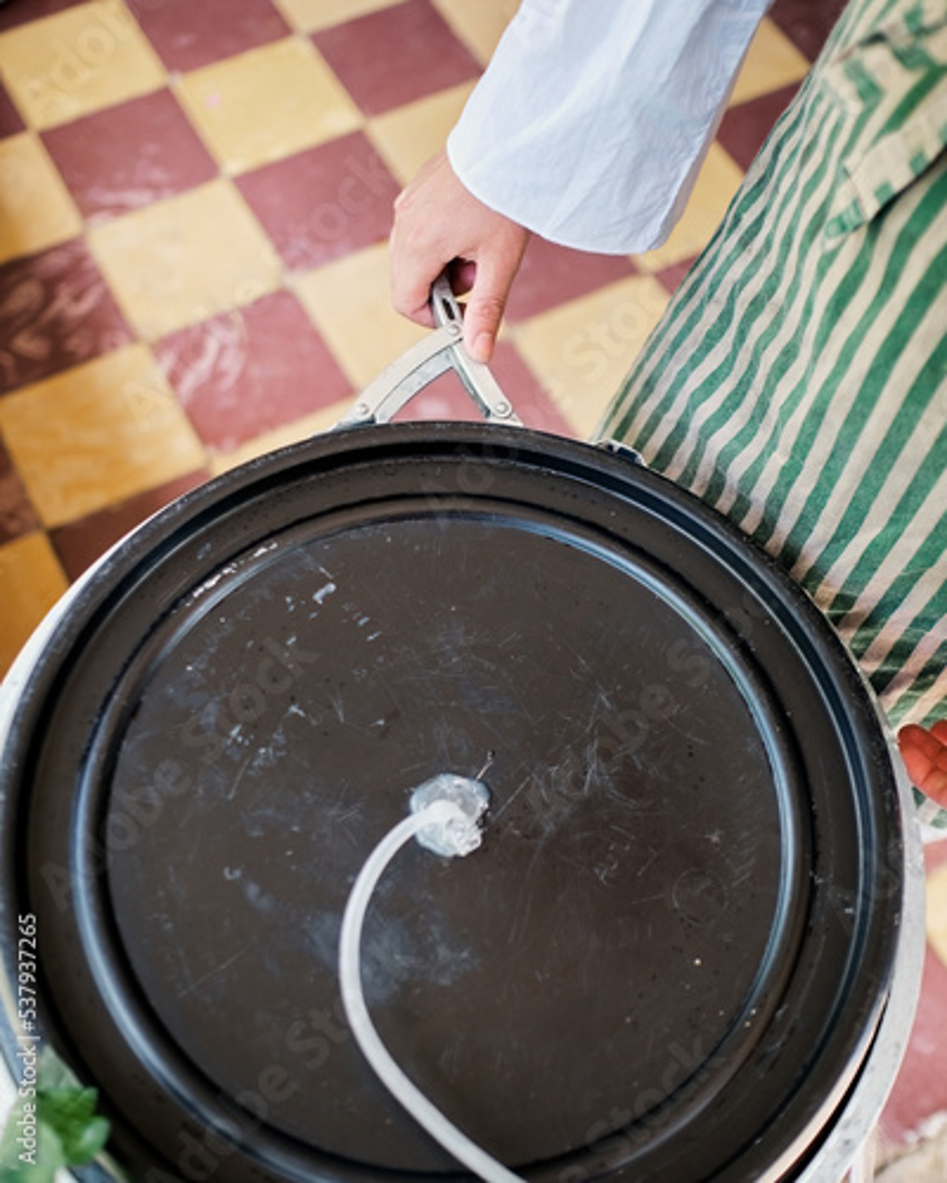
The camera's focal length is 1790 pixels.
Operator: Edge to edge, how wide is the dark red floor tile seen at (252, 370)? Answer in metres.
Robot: 0.18
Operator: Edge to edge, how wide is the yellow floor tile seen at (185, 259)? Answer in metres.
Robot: 0.19
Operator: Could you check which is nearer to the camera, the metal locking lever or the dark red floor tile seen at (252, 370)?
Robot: metal locking lever
